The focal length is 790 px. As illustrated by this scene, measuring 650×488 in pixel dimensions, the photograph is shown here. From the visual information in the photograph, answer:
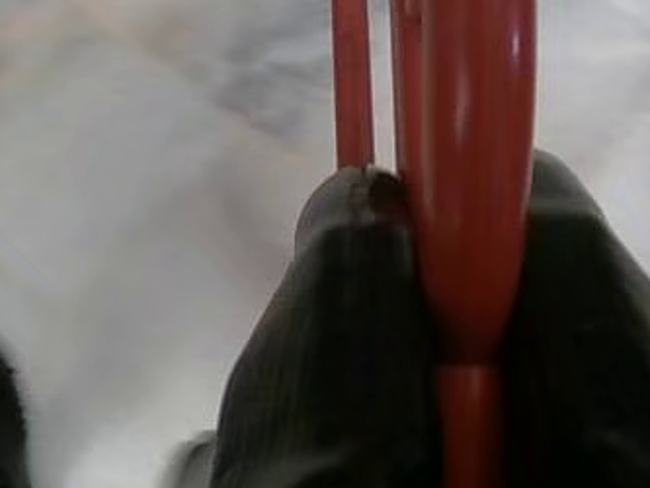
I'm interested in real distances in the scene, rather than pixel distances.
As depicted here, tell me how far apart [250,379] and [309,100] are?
613 mm

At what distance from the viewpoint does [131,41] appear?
26.30 inches

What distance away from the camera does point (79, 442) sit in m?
0.681

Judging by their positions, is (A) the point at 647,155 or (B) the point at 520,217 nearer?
(B) the point at 520,217

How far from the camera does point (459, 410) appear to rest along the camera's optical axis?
6.5 cm

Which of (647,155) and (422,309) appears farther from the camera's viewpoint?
(647,155)

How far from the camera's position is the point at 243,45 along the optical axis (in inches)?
26.05

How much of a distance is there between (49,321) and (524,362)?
2.197 feet

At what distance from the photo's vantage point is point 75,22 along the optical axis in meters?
0.672

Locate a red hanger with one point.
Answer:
[469,24]

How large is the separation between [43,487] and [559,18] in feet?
1.925

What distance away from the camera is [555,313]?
0.063 m

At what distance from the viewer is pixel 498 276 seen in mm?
64

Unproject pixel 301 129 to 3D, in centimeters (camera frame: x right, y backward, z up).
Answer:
(-2.0, -66.1, 9.6)

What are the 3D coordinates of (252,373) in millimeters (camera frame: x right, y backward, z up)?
(-6, -62, -10)

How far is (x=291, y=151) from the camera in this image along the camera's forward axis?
2.174 ft
